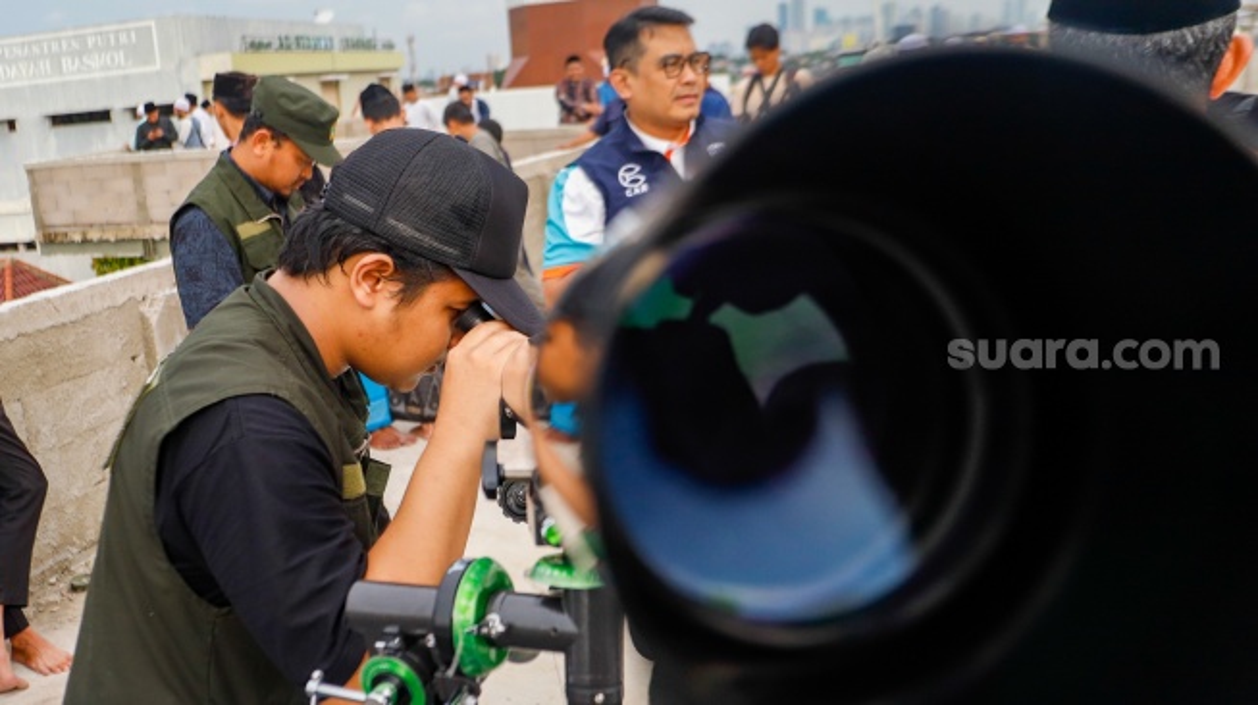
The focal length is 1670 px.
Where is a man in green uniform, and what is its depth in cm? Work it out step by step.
Position in the image: (249, 195)
Opposite edges: (183, 316), (311, 93)
Size in the image = sqrt((311 - 183)**2 + (316 - 93)**2) = 257 px
Real size ~ 56.2 cm
Distance from the camera = focal length * real size / size in the image = 1670 * 56.2 / 257 = 365.2 cm
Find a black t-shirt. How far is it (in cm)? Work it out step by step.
Position in the image: (262, 530)
Opposite edges: (209, 407), (336, 680)
Size in the image = sqrt((336 - 209)**2 + (680 - 407)**2) = 301 px
Real size ~ 33.2 cm
Distance from the camera = focal length * real size / size in the image = 1670 * 33.2 / 301 = 184.2 cm
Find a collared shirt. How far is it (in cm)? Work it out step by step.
Position in the image: (209, 257)
Opposite edges: (183, 318), (247, 174)
Size in the image = sqrt((247 - 183)**2 + (318 - 174)**2) = 158 px
Real size ~ 33.0 cm
Distance from the camera = focal length * real size / size in the image = 1670 * 33.0 / 158 = 348.8 cm
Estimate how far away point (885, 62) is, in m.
1.196
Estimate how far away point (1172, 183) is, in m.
1.224
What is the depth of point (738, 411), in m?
1.260
